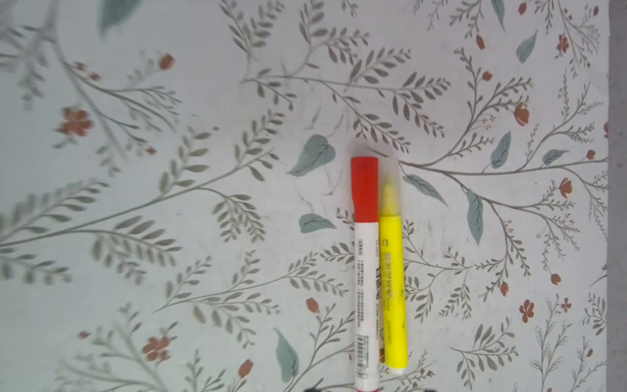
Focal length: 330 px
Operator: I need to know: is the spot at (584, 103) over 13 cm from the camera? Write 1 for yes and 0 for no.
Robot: 1
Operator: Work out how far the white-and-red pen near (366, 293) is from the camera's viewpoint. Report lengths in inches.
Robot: It's roughly 7.6 in from the lens.
